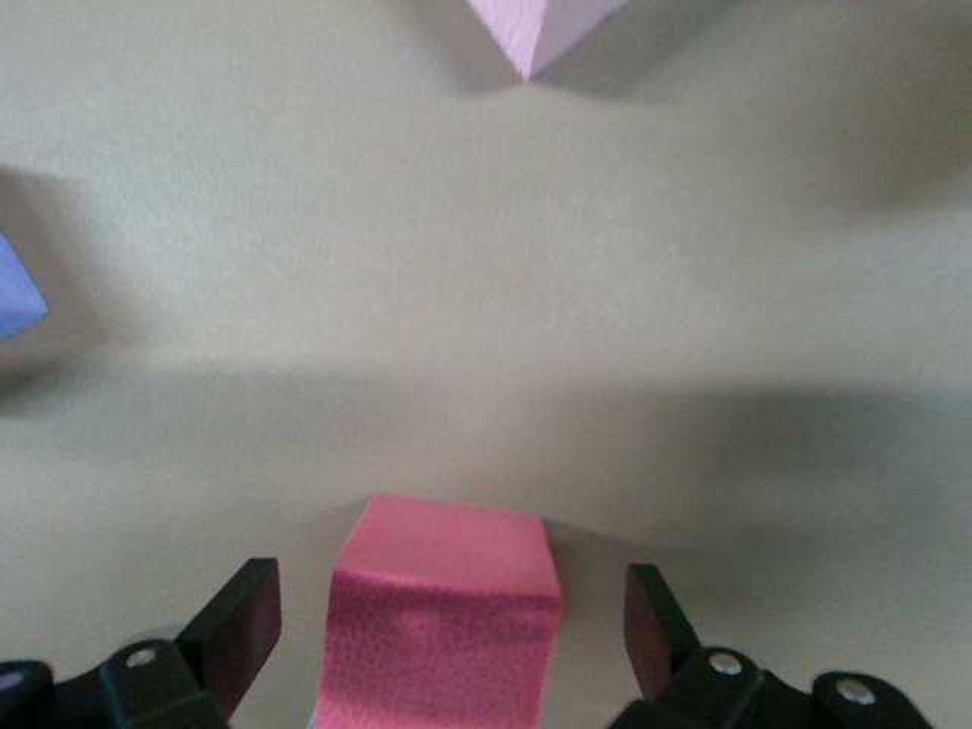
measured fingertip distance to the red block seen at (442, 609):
15 mm.
